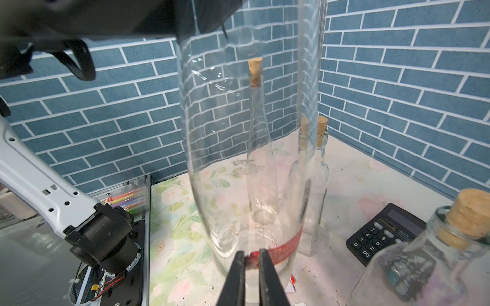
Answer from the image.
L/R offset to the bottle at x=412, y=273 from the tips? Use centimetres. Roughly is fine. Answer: 14 cm to the right
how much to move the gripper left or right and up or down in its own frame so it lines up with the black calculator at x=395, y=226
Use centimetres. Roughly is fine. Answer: 31 cm to the right, 20 cm down
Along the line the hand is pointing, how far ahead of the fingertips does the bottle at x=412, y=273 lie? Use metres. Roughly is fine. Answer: 0.03 m
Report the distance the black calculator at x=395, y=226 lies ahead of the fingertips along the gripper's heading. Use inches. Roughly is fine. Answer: 8 in
